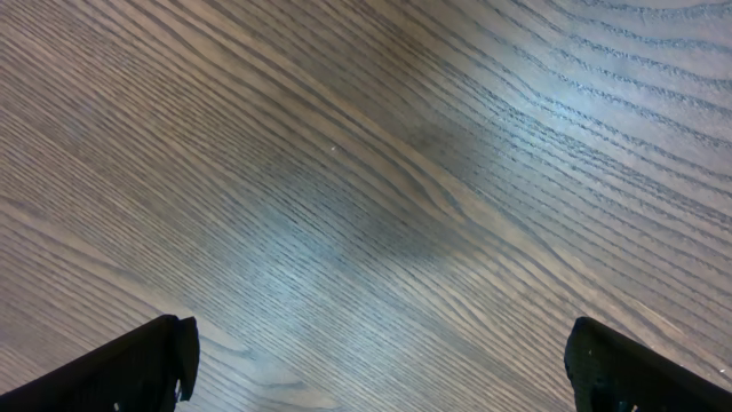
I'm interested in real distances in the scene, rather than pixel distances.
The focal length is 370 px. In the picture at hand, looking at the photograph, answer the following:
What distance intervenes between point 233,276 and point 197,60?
0.12 metres

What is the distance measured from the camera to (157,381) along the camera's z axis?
83 mm

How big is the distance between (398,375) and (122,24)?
0.793ft

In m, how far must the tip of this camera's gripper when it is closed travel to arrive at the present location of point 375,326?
0.13

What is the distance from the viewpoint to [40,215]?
22.5 cm

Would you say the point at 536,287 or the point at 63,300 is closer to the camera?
the point at 536,287

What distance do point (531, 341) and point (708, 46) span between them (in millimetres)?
159

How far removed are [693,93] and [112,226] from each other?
30.4cm

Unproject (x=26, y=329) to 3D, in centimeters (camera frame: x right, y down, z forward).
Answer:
(-23.8, 8.5, 25.7)

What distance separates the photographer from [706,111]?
0.16 m

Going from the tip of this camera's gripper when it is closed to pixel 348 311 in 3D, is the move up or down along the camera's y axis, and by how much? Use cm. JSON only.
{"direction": "down", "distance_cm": 2.7}

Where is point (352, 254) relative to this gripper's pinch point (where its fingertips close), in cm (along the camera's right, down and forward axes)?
(-0.7, -0.8, 10.8)

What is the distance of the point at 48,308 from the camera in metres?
0.25

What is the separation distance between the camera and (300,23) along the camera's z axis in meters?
0.17

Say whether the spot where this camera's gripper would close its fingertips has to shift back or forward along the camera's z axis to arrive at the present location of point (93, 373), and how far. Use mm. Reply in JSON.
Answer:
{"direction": "back", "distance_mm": 31}

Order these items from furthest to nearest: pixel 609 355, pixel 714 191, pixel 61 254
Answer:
pixel 61 254
pixel 714 191
pixel 609 355

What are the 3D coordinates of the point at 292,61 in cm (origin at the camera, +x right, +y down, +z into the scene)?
(-3.6, -6.9, 17.6)

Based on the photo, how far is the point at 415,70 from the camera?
0.557 feet

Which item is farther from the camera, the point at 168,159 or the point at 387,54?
the point at 168,159

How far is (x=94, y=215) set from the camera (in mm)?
219

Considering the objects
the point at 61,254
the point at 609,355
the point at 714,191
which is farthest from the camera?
the point at 61,254

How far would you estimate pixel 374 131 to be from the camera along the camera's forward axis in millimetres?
181

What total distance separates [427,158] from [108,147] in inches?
6.85

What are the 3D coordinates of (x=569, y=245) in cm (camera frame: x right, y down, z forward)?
(10.1, 1.9, 18.6)

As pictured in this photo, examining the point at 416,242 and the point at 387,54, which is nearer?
the point at 387,54

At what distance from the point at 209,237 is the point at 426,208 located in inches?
4.86

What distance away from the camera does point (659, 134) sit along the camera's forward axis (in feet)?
0.54
